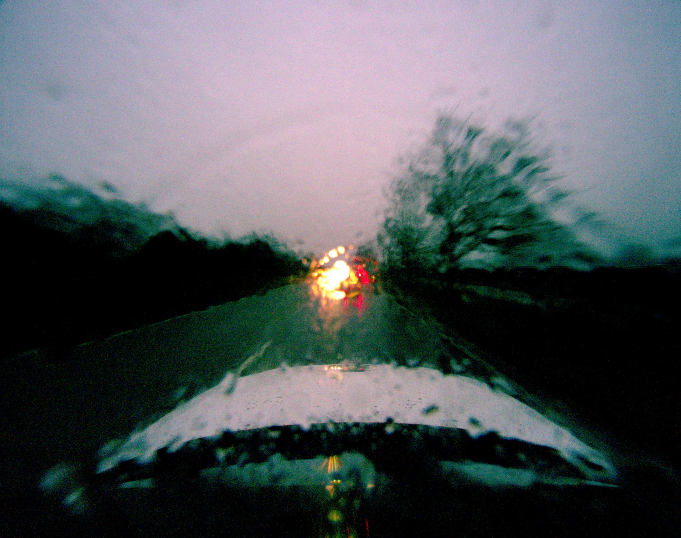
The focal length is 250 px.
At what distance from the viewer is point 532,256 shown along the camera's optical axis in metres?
9.83

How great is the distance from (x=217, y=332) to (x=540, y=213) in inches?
551

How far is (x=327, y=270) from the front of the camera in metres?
50.4

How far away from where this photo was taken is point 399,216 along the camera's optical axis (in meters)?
28.6

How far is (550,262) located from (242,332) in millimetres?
10633

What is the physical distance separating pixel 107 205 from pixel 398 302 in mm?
13923

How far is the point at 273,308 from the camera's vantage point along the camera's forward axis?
10257mm

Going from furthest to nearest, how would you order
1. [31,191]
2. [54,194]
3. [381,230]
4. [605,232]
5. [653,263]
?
[381,230], [54,194], [31,191], [605,232], [653,263]

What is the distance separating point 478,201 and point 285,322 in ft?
30.6

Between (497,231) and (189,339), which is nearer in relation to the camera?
(189,339)

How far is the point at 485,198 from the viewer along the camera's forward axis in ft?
35.0

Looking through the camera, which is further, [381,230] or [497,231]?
[381,230]

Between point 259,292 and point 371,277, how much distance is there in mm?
15406

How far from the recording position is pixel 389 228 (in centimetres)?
2778

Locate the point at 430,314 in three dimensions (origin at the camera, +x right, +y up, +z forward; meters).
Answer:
(2.81, -1.54, 8.41)

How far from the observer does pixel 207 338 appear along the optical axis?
5.79m

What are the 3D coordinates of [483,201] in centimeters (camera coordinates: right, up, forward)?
(585, 275, 1082)

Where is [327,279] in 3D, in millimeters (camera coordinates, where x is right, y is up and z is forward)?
(-3565, -2322, 50414)

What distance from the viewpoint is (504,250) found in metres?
10.6

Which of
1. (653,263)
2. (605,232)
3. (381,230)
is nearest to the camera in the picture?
(653,263)

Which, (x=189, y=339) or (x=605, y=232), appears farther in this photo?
(x=605, y=232)

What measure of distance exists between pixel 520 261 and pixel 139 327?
44.6 ft

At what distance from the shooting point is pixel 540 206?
11752 millimetres
